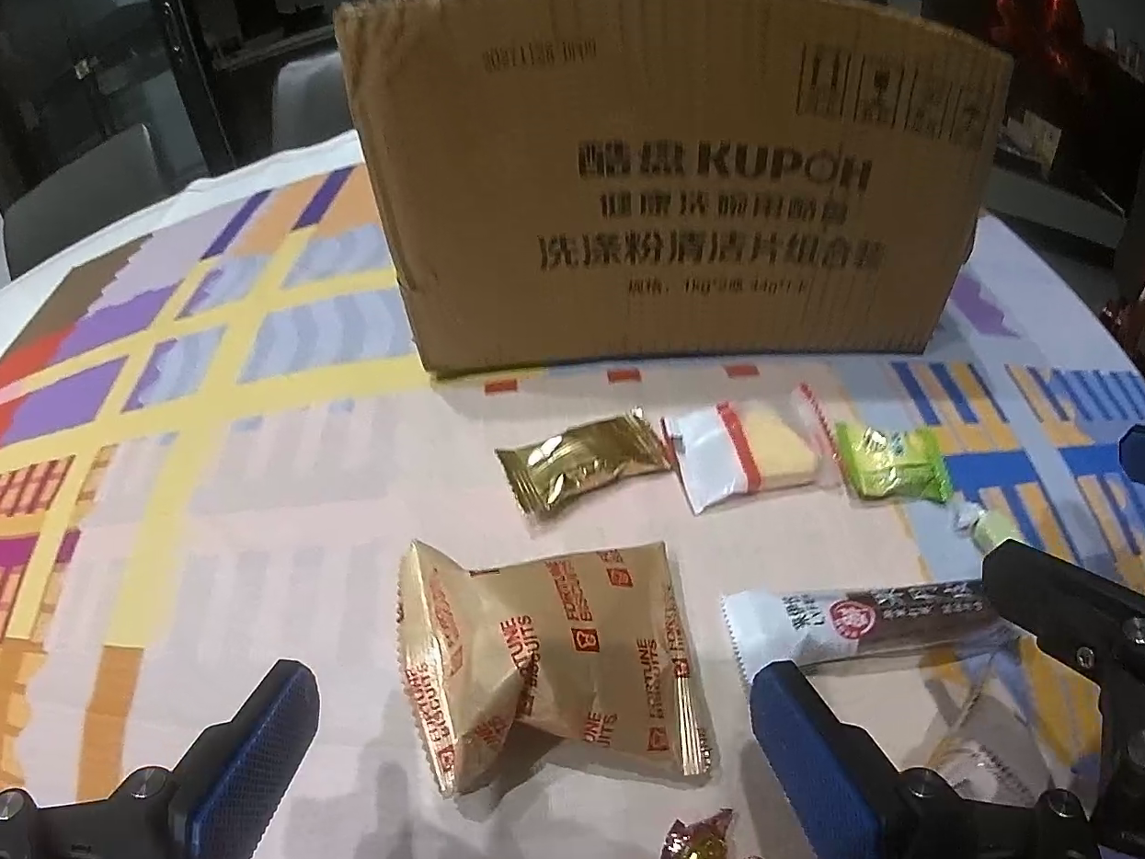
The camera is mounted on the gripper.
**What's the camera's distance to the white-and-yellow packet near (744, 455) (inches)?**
7.0

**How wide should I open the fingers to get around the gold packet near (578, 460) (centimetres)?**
2.3

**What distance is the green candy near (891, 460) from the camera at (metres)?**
0.171

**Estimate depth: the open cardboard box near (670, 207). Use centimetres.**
16.4

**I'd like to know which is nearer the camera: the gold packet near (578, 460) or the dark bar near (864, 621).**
dark bar

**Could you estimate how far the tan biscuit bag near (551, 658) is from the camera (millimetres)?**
118

